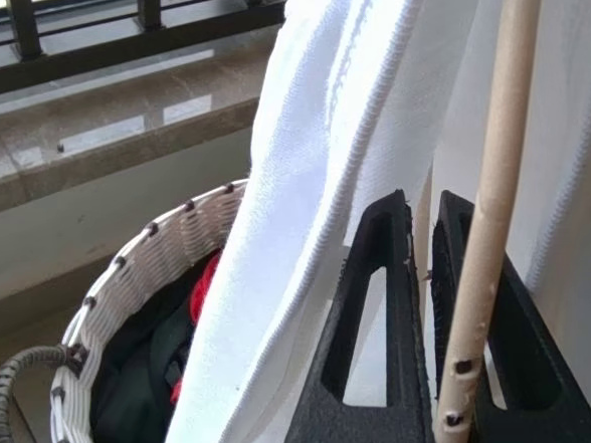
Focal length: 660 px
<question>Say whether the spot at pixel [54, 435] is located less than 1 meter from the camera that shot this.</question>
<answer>Yep</answer>
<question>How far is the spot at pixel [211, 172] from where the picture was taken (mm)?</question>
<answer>839 millimeters.</answer>
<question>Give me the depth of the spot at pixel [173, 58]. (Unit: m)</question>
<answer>Somewhere near 0.799 meters.</answer>
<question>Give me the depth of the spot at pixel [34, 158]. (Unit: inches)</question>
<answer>The depth is 26.7 inches.</answer>
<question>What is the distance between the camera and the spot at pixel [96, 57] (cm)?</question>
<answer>About 71.7 centimeters from the camera.</answer>
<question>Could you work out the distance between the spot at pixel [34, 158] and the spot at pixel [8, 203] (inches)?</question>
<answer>roughly 2.1 inches</answer>
